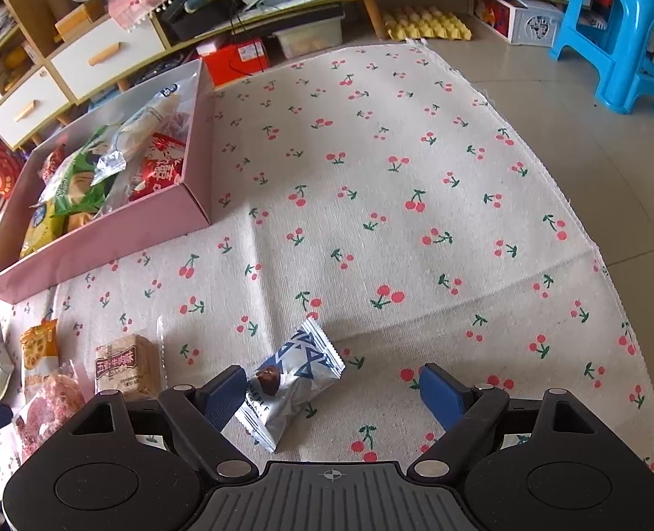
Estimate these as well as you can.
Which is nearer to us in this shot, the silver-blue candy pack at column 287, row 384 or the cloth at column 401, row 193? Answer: the silver-blue candy pack
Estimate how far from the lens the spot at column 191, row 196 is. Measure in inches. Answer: roughly 7.6 in
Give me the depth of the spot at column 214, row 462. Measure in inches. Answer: roughly 2.2 in
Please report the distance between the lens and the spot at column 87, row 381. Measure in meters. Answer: roughly 0.178 m
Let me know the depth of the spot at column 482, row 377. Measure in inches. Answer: roughly 5.7 in
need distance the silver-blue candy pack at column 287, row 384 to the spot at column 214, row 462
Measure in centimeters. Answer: roughly 8.4 cm
